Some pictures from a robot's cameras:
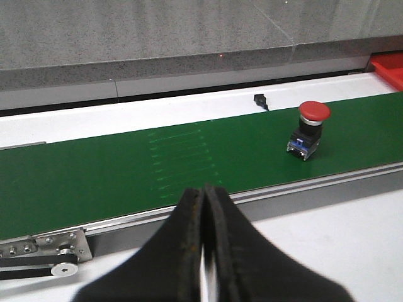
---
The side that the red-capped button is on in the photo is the right.
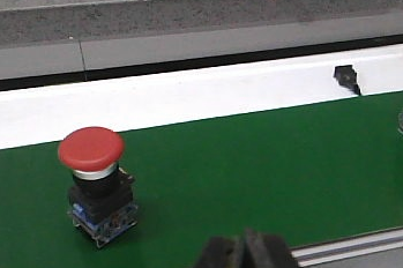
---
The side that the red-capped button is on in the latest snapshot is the left.
